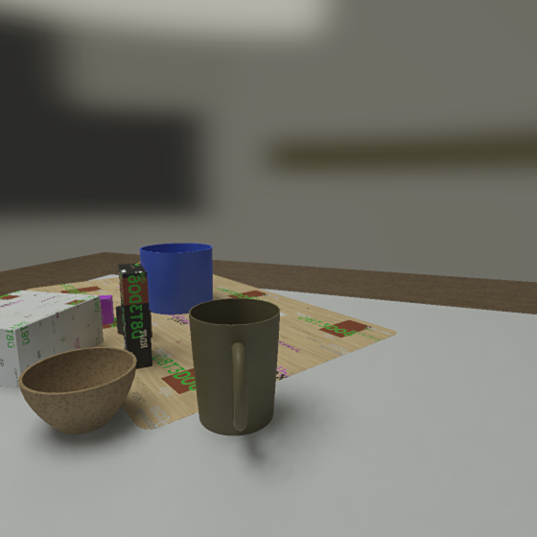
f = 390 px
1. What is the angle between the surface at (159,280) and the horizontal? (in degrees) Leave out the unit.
89
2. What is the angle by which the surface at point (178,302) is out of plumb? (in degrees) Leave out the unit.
2
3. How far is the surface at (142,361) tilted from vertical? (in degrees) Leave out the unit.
0
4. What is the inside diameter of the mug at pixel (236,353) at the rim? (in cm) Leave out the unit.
7.6
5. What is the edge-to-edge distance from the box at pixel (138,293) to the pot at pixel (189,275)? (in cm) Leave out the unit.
13.6
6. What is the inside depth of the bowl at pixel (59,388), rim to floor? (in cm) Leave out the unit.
4.7
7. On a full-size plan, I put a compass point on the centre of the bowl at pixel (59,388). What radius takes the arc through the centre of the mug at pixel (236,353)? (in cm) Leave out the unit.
13.3
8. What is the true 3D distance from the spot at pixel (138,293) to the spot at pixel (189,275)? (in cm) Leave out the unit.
20.6
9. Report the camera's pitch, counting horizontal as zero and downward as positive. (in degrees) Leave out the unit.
11
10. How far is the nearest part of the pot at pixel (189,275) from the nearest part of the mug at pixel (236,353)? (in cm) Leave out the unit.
27.2
